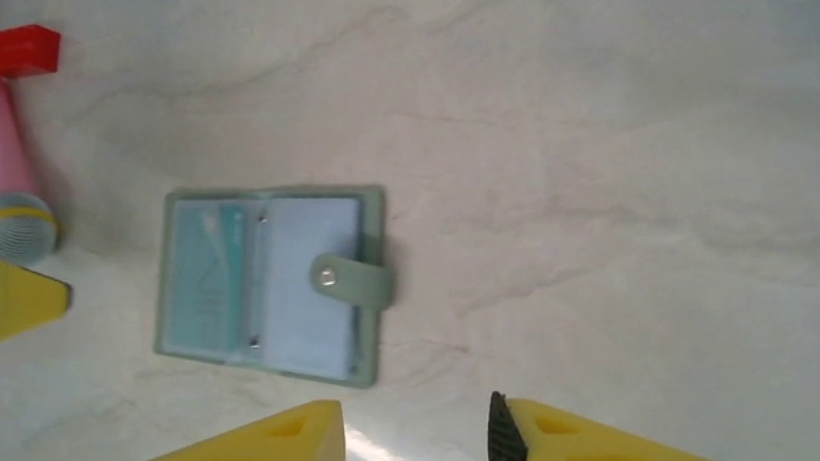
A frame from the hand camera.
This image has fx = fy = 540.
Q: If this photo were cut into a left photo and a right photo, which one, left or right, would the holder at (273, 284) mostly fit into?
[A] left
[B] right
A: A
Q: If the holder at (273, 284) were knocked straight sideways toward the farther of the photo's left and right edges, which edge would it head for, right or left?
[A] right
[B] left
A: A
